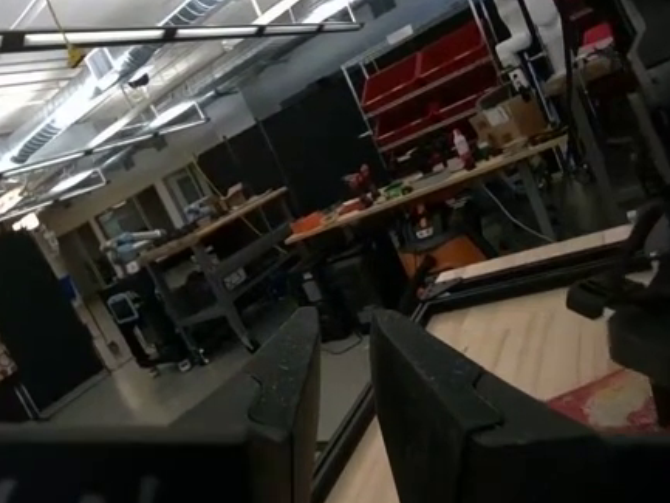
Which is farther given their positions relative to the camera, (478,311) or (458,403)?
(478,311)

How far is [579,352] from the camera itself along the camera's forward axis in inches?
21.61

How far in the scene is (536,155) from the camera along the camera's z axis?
2748mm

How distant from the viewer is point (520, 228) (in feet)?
10.593

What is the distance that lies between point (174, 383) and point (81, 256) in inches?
83.02

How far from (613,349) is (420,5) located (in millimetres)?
5314

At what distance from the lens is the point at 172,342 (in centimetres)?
440.0

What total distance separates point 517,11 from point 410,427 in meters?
2.679

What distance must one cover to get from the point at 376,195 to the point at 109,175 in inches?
142.53

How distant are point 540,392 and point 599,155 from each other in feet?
7.846

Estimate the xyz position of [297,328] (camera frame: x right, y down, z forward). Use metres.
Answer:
(-0.007, 0.014, 0.093)

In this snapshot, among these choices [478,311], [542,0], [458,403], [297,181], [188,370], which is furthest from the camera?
[297,181]

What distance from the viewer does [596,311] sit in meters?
0.394

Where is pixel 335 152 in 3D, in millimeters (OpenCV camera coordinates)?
(-7, -958, 4847)

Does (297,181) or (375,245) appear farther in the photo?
(297,181)

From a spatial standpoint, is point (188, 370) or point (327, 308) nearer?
point (327, 308)

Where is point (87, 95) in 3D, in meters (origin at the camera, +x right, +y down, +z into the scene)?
(-2.547, -1.608, 4.969)

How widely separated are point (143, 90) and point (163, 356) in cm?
293.8

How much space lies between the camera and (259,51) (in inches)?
209.89

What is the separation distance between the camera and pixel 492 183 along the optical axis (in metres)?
3.248

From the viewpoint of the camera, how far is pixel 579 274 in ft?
2.281

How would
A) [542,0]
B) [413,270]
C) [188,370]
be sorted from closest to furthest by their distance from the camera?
1. [542,0]
2. [413,270]
3. [188,370]

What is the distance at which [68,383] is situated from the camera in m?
4.728
